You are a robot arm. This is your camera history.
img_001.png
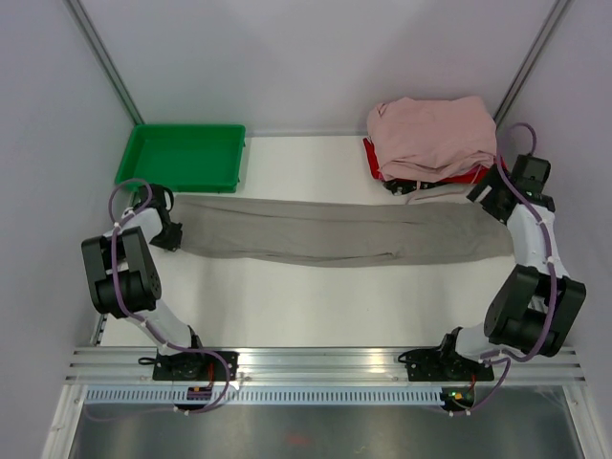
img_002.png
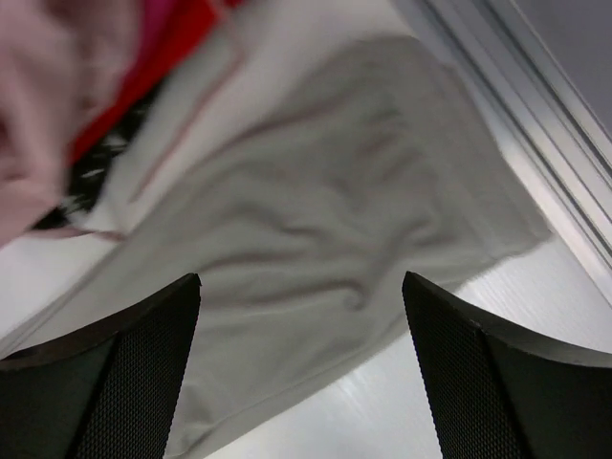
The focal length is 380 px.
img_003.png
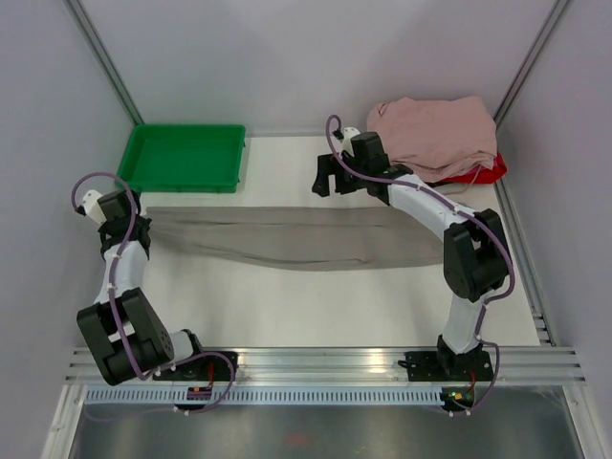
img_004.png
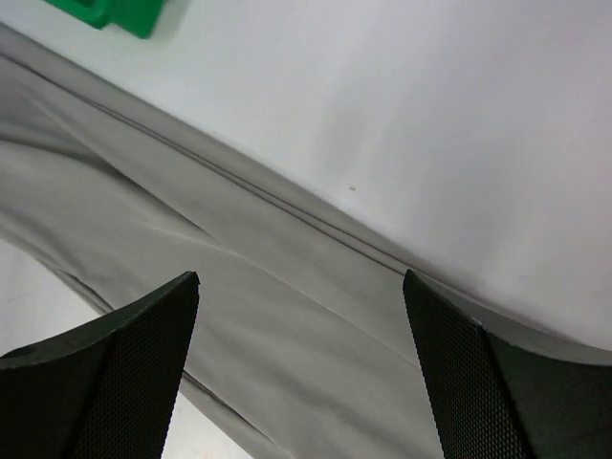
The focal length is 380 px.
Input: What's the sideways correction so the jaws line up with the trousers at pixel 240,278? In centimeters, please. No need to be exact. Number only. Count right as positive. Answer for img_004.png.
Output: -5
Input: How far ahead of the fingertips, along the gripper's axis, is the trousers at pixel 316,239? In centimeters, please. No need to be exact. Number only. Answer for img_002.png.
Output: 9
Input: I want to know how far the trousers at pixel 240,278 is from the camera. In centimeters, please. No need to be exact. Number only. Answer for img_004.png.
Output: 31
